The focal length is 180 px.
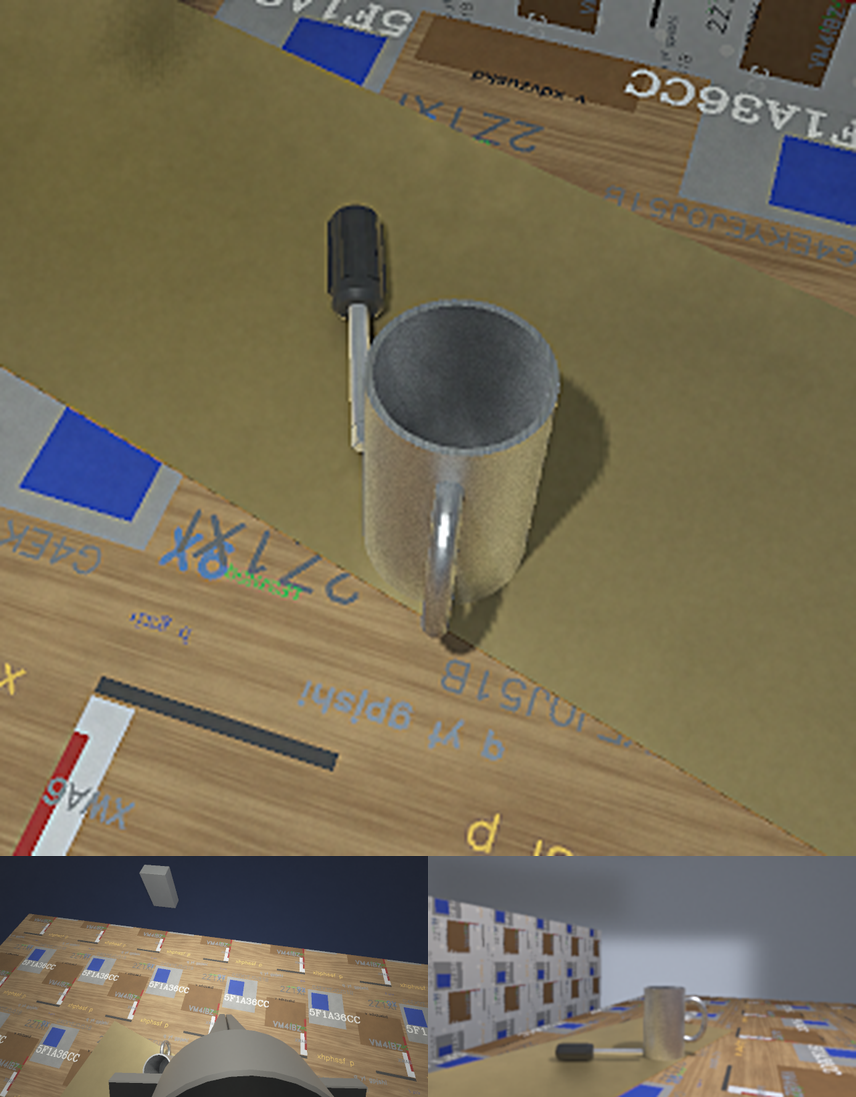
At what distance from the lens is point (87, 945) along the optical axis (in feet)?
2.40

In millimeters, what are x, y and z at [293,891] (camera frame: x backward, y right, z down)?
(-1891, 863, -914)

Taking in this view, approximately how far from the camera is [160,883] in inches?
64.22

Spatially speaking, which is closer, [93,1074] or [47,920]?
[93,1074]

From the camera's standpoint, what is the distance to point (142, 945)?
71.7 cm

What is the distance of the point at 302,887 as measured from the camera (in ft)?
6.27

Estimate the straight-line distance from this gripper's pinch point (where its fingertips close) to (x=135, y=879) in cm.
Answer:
250.0

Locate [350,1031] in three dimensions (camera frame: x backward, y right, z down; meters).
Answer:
(-0.528, 0.412, 0.166)

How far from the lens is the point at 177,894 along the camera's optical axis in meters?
1.97

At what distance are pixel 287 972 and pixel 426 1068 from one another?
0.43 meters

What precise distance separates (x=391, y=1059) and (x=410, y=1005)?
0.648 feet

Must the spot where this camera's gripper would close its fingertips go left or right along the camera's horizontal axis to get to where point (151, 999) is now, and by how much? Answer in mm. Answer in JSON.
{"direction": "left", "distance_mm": 228}

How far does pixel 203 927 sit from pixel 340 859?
1.90m

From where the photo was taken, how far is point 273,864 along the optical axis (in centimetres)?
211.7

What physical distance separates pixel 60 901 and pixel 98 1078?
2393mm

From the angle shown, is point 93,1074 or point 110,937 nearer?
point 93,1074

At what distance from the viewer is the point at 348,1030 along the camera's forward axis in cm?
52.9

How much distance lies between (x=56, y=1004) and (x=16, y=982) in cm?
21.6

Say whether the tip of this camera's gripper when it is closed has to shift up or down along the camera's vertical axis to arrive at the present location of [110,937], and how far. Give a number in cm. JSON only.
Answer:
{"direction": "up", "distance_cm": 21.0}

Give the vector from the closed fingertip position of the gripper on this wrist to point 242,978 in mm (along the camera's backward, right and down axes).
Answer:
(-456, 91, -37)

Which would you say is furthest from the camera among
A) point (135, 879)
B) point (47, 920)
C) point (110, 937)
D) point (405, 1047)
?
point (135, 879)

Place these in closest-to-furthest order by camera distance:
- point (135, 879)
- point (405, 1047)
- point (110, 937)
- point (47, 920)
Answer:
point (405, 1047)
point (110, 937)
point (47, 920)
point (135, 879)

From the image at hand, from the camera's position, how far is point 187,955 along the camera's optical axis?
68.3 cm

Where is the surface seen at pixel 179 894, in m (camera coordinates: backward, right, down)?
(-1.963, -0.394, -0.911)

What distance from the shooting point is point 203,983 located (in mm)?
625

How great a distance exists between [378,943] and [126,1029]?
2045 millimetres

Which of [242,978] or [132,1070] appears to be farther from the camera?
[242,978]
